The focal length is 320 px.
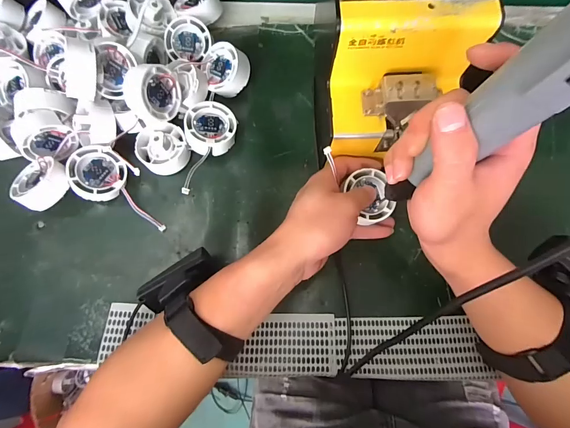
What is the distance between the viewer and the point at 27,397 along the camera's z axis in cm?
75.2

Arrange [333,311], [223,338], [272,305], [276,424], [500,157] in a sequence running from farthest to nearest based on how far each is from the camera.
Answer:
[276,424] → [333,311] → [272,305] → [223,338] → [500,157]

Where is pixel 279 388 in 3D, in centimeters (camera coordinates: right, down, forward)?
(-0.8, 25.0, 46.6)

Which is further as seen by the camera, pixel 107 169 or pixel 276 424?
pixel 276 424

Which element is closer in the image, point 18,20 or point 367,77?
point 367,77

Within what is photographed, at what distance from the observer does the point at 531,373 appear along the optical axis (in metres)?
0.243

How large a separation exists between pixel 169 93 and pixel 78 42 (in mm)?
87

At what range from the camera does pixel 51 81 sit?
356 millimetres

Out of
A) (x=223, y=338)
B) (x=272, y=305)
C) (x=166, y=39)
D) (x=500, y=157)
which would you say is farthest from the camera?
(x=166, y=39)

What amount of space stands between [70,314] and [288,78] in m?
0.367

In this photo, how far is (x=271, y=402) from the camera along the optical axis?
46.7cm

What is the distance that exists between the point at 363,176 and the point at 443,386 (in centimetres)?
35.7

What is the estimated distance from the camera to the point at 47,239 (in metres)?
0.356

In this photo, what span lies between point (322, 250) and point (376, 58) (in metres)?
0.184

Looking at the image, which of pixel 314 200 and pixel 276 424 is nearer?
pixel 314 200

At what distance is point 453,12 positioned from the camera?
244 mm

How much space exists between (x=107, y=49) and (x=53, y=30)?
10.0 cm

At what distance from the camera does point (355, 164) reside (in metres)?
0.324

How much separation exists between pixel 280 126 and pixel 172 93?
12.3cm

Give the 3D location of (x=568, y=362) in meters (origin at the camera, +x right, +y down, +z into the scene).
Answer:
(0.202, 0.106, 0.232)

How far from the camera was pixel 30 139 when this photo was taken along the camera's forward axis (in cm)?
33.4

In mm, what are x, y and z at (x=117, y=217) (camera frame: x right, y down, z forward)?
(-182, 4, 353)

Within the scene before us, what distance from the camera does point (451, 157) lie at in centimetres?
17.2
